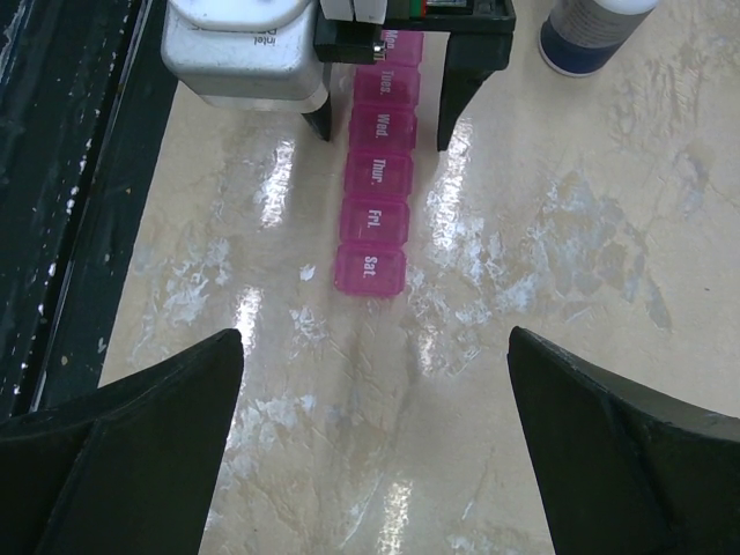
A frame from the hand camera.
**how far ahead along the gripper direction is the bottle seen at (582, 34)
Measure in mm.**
205 millimetres

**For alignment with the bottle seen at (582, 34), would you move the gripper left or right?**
right

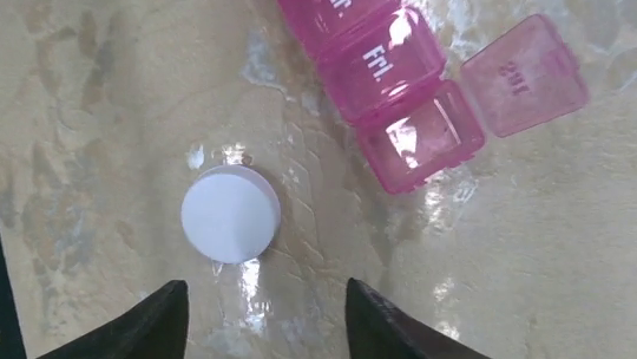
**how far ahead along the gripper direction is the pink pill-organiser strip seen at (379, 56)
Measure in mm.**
67 millimetres

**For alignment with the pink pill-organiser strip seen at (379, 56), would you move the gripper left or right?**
right

